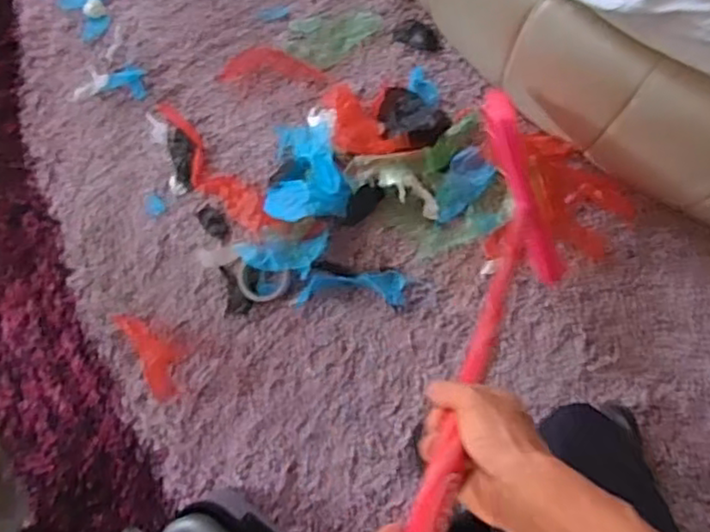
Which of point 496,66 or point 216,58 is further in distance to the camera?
point 216,58

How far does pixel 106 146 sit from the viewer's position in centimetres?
126.9

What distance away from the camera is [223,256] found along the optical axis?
1.234 m

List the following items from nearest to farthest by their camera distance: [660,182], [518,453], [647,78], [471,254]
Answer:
[518,453] → [647,78] → [660,182] → [471,254]

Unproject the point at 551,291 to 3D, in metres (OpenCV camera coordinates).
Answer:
(0.348, 0.040, 1.176)

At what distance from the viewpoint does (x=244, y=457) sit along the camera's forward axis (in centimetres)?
120.9

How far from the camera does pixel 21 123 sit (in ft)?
4.155

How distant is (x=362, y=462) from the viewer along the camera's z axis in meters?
1.187

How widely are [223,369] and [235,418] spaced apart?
0.276ft

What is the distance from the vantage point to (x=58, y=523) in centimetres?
122.2

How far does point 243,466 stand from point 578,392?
58.9 cm

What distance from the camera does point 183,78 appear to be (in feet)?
4.126

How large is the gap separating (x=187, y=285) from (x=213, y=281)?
1.90 inches

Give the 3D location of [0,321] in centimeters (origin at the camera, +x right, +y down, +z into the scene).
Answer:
(-65.4, 9.4, 127.0)

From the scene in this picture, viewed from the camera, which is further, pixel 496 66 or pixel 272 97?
pixel 272 97

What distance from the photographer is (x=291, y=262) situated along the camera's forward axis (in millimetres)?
1185

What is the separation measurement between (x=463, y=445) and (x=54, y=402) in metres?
1.010

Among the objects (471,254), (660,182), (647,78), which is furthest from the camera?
(471,254)

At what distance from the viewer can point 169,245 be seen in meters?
1.250

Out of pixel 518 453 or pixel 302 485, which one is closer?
pixel 518 453

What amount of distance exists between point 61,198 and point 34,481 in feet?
1.643

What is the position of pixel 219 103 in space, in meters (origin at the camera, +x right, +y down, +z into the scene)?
(-0.262, -0.318, 1.249)

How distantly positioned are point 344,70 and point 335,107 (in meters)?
0.089
